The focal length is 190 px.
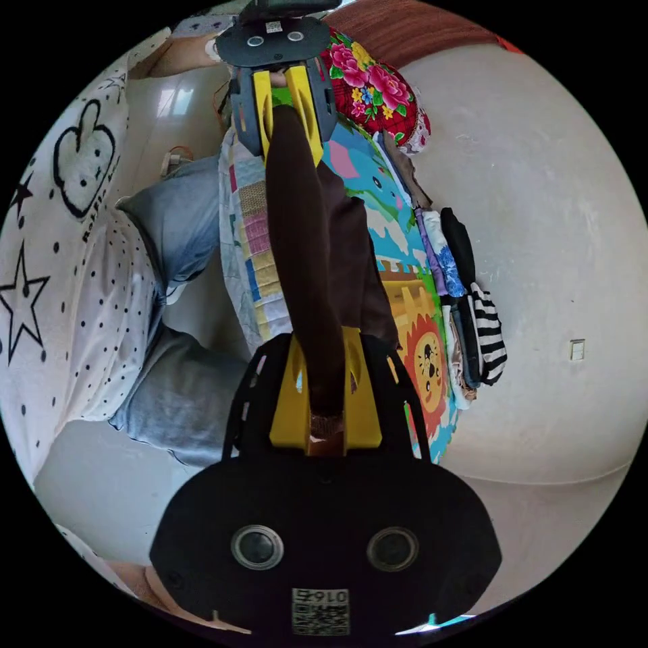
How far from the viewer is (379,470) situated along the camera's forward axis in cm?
4.6

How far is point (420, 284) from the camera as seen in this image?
766mm

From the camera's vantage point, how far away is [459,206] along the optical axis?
3.253ft

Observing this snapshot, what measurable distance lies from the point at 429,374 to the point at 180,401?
844 millimetres

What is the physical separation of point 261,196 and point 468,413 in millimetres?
2018

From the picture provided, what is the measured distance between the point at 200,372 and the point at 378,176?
1.047m

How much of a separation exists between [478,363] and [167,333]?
1.276 m

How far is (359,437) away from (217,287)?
1.157 metres

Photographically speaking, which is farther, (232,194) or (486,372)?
(486,372)

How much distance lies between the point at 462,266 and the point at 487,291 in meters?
0.428

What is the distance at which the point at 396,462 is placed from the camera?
1.86 inches

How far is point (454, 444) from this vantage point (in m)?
1.473

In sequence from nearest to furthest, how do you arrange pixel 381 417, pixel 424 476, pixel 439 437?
pixel 424 476
pixel 381 417
pixel 439 437

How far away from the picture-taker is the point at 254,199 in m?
0.385

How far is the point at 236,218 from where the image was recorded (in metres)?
0.398

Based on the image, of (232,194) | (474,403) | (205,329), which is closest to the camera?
(232,194)

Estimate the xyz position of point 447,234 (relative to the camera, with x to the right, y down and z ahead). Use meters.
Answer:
(0.640, -0.515, 0.811)

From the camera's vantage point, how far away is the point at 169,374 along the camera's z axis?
357 millimetres

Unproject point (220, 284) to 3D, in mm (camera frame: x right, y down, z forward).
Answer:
(-622, -276, 988)

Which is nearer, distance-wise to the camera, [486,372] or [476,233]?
[486,372]

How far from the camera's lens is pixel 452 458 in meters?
1.518

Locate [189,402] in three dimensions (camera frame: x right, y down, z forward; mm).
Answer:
(-326, 168, 361)

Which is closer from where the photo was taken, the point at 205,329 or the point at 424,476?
the point at 424,476
